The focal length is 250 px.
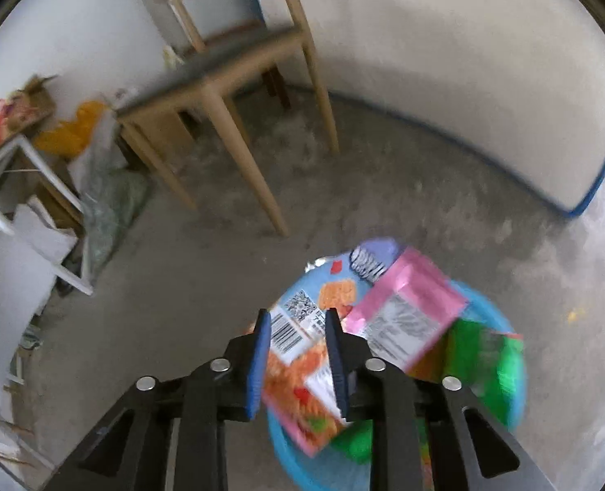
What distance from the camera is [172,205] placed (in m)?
0.81

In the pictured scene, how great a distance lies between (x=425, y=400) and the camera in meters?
0.06

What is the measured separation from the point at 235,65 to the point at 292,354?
1.274ft

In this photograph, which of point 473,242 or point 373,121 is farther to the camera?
point 373,121

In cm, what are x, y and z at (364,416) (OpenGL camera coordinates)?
(1.9, -5.2, -6.3)

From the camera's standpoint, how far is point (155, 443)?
4.3 centimetres

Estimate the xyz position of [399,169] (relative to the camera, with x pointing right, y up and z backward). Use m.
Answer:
(0.260, 0.204, -0.620)

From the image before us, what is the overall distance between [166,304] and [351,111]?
2.920 ft

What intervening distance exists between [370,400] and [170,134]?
1.26 m

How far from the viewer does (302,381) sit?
203mm

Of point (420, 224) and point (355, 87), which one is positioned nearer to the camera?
point (420, 224)

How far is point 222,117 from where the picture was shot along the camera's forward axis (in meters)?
0.33

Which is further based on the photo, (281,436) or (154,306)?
(154,306)

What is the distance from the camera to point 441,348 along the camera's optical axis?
203 millimetres

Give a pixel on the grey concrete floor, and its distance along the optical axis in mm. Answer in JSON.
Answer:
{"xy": [195, 323], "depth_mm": 529}

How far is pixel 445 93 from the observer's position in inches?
20.94

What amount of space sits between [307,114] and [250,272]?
27.02 inches

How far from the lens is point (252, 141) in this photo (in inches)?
35.01
